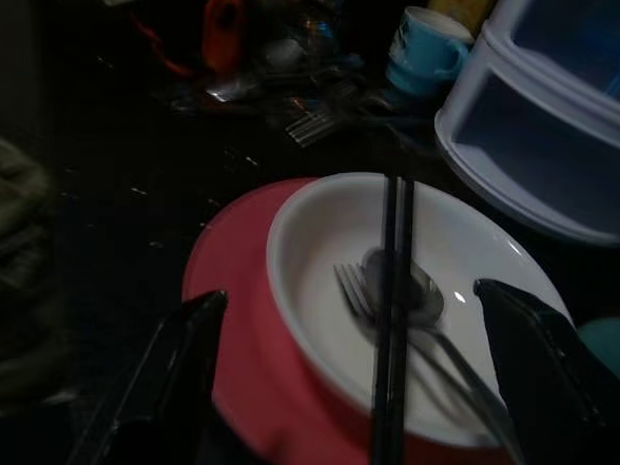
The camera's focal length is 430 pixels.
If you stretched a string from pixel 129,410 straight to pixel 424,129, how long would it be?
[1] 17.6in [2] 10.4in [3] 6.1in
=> 1
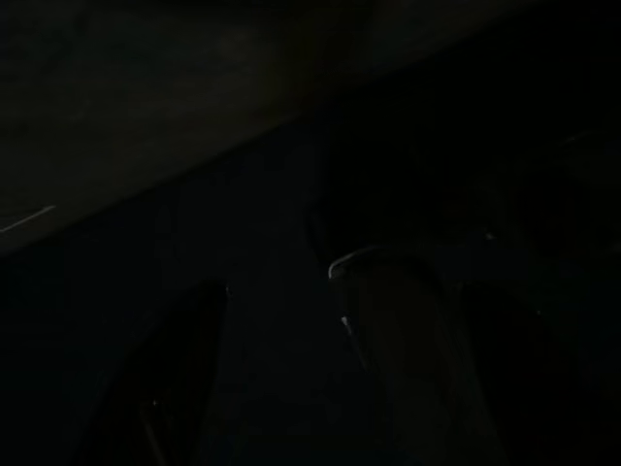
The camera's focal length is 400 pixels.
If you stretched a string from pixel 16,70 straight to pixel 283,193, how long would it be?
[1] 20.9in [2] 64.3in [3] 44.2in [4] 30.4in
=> 1
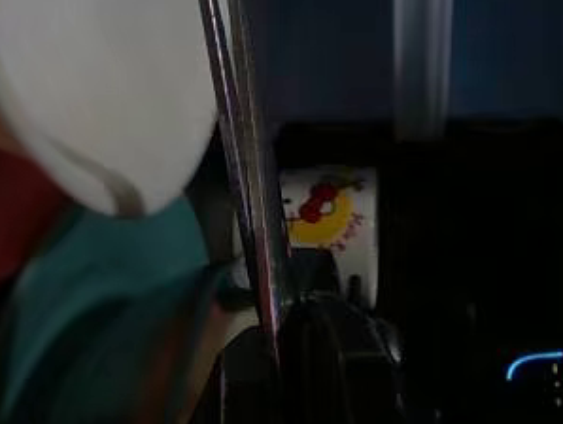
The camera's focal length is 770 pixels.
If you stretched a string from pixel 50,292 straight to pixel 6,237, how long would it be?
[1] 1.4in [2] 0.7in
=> 2
